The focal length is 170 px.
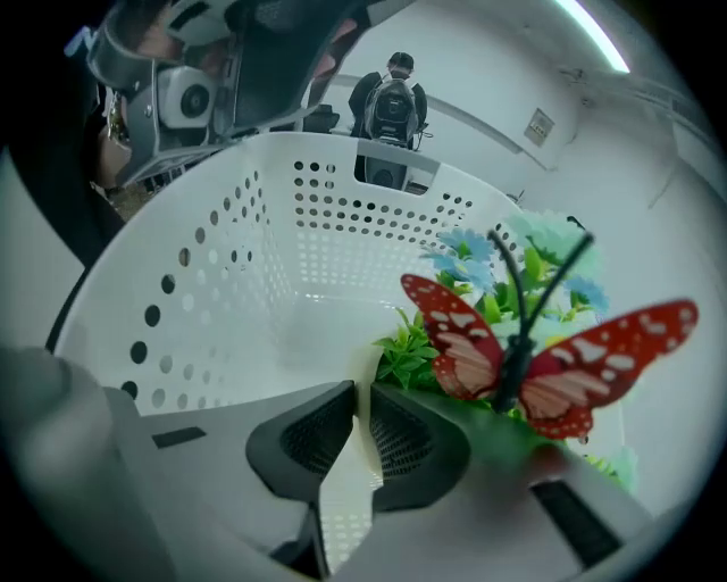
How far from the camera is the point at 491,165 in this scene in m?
2.10

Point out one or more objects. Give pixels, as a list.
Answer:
- basket wall [227, 262]
- flower pot [364, 392]
- flowers [466, 266]
- red butterfly [545, 351]

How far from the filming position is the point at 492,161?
80.50 inches

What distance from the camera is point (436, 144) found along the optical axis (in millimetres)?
2058

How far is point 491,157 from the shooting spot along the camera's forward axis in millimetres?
1990
